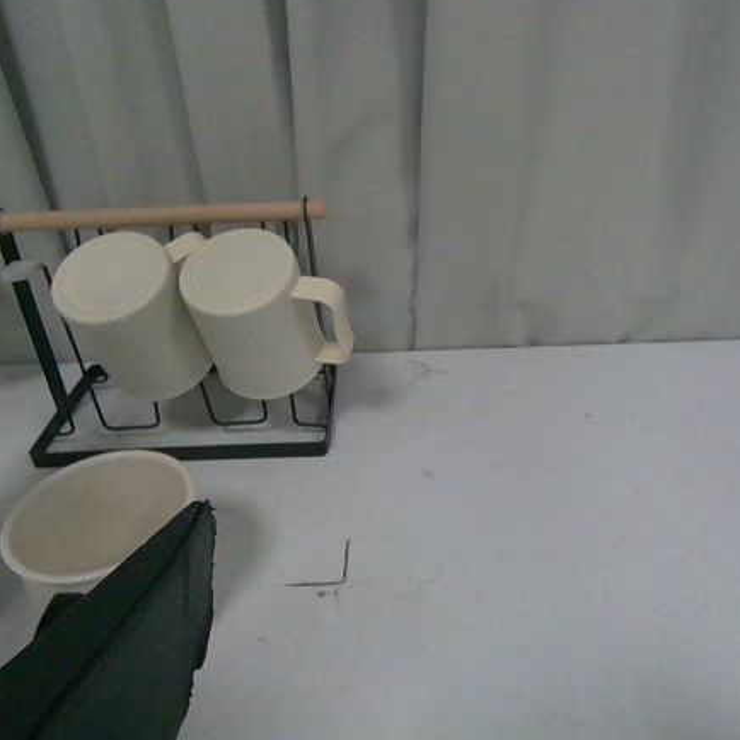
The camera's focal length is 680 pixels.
> Compared with the left side of the image, does the right side show less or more of the cup at <249, 300>?
(A) more
(B) less
B
> Suppose two copies of the cup at <249, 300> slid sideways at the same speed in opposite directions. Which way, left or right, is the one that exits the photo last going?
(A) right
(B) left
A
